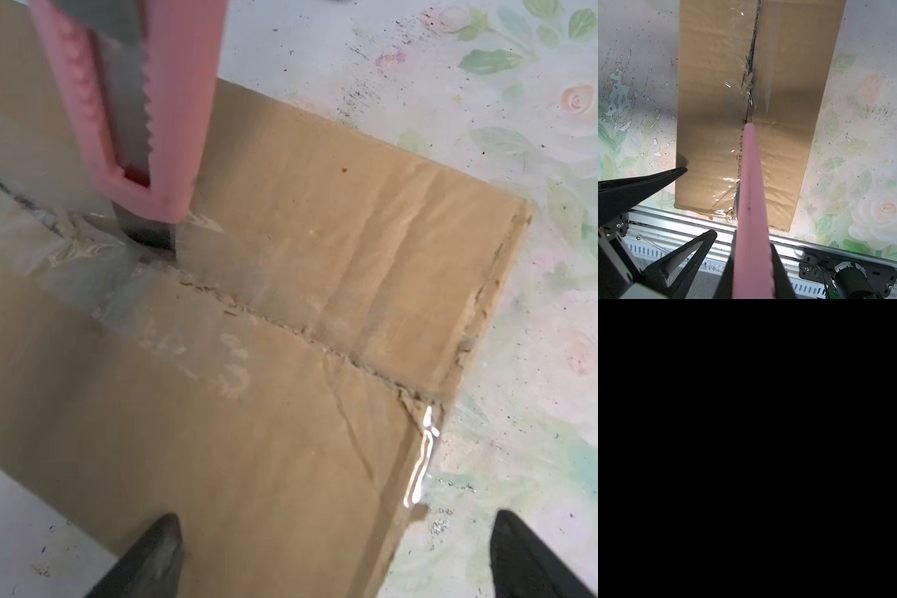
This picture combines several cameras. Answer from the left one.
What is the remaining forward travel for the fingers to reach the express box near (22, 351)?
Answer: Around 3.8 cm to go.
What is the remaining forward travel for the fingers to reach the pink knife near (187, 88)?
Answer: Around 1.0 cm to go.
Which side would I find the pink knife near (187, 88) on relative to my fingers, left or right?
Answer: Looks like left.
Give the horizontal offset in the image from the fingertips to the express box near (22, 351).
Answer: Approximately 8.8 cm to the left.
